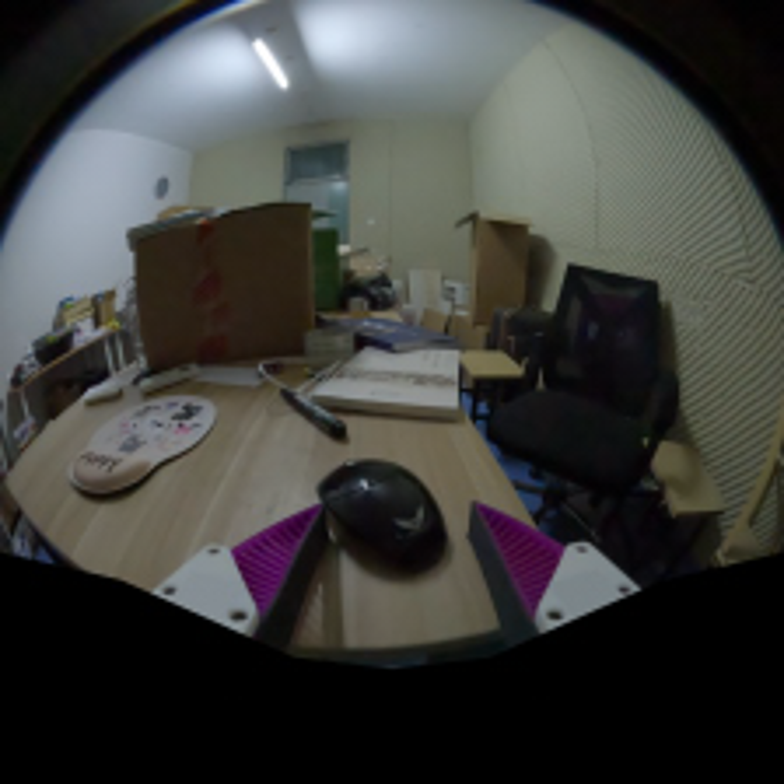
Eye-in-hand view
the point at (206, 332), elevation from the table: 0.069 meters
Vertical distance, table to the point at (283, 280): 0.155 meters
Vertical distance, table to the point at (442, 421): 0.000 meters
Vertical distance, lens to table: 0.166 meters
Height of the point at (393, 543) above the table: 0.019 meters
